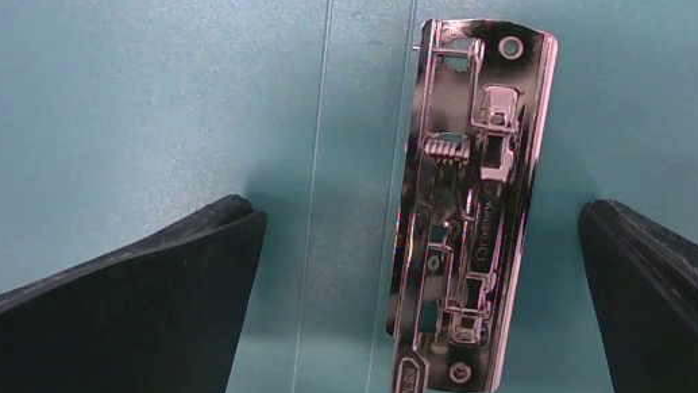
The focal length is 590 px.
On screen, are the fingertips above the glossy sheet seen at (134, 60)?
No.

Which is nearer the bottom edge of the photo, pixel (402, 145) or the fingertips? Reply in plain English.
The fingertips are closer to the bottom edge than pixel (402, 145).

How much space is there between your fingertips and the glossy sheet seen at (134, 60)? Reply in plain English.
Around 8.2 cm, I'd say.

